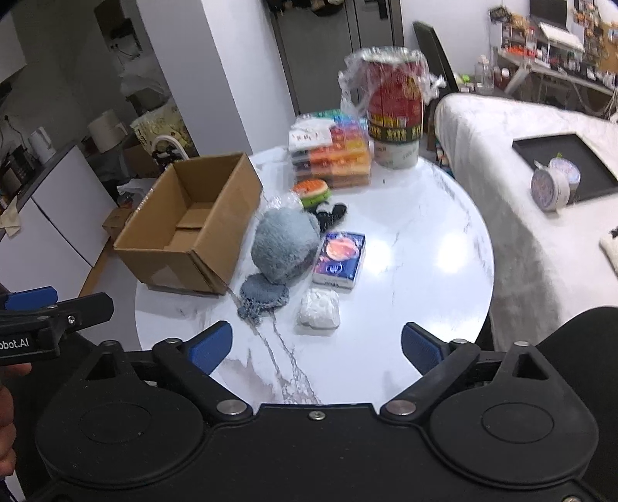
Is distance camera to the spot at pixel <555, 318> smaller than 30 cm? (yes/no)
no

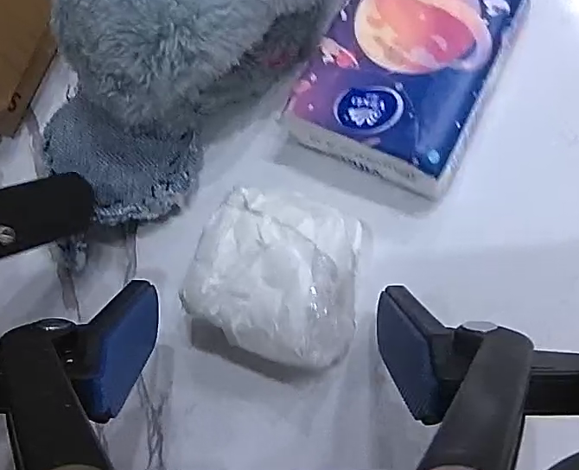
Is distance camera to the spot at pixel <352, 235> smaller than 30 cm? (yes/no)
yes

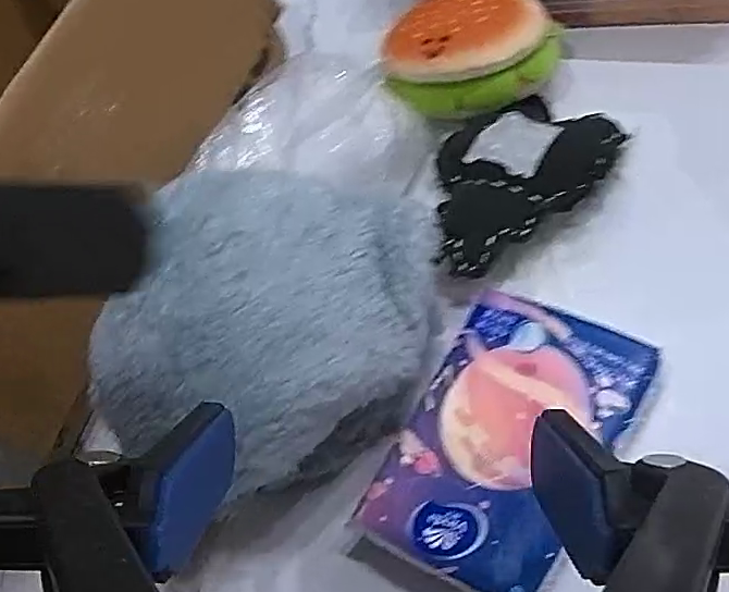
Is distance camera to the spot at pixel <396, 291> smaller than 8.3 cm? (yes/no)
no

